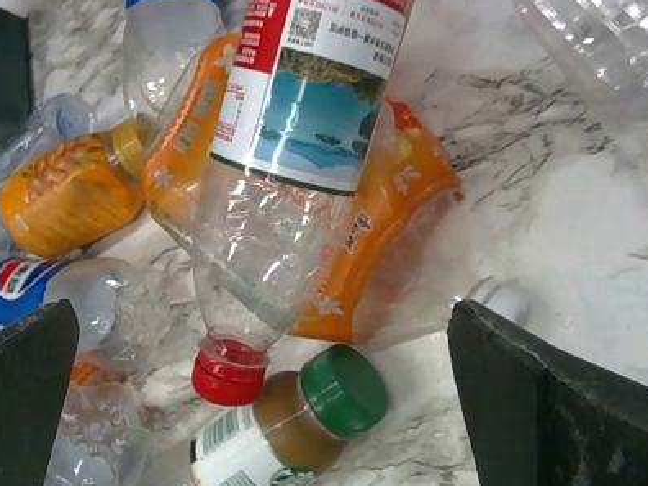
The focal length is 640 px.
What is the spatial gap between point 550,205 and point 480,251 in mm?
36

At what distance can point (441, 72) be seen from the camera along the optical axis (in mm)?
317

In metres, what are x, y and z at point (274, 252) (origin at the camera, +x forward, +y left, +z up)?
(0.255, 0.020, -0.004)

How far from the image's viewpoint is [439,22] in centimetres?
32.0

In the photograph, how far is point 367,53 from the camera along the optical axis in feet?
0.77

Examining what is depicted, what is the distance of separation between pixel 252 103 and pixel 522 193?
0.425 feet

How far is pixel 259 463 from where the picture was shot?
0.938 feet

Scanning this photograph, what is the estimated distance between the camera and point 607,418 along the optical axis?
8.1 centimetres

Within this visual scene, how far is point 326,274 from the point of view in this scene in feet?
0.89

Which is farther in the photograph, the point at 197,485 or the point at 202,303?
the point at 197,485

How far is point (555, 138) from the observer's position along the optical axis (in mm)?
285

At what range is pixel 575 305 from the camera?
0.899 ft

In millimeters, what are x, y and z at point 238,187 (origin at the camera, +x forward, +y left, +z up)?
(246, 33, 21)

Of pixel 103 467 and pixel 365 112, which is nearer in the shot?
pixel 365 112

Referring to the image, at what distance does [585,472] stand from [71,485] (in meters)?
0.28

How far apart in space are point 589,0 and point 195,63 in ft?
0.59

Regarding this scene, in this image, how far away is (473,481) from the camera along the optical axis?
288 millimetres

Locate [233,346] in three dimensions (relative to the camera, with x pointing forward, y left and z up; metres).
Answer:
(0.271, 0.039, -0.044)

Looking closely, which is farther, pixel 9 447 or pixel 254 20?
pixel 254 20

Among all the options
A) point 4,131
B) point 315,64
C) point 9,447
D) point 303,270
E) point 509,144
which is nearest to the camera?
point 9,447

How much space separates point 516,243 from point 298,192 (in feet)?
0.35

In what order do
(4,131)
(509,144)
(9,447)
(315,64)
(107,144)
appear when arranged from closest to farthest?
(9,447), (315,64), (509,144), (107,144), (4,131)
